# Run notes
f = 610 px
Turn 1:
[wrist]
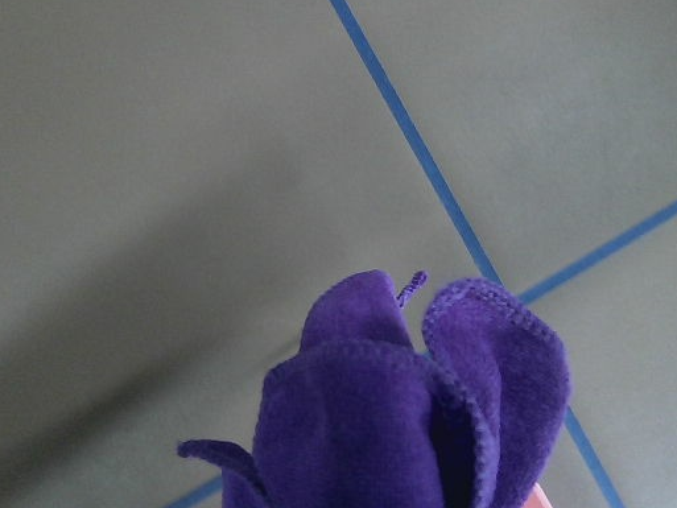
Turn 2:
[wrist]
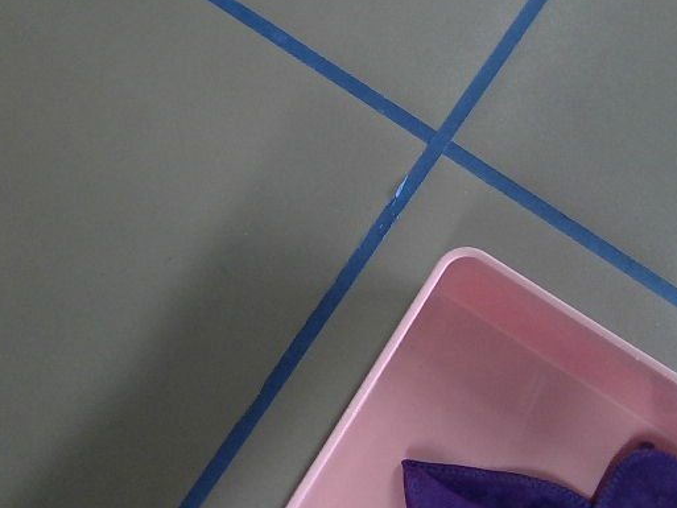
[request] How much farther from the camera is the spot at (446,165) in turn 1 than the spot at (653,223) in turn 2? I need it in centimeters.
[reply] 7.7 cm
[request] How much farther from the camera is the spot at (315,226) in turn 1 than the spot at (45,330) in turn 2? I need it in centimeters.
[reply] 6.7 cm
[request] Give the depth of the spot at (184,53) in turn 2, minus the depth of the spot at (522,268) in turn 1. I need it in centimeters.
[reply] -6.2 cm
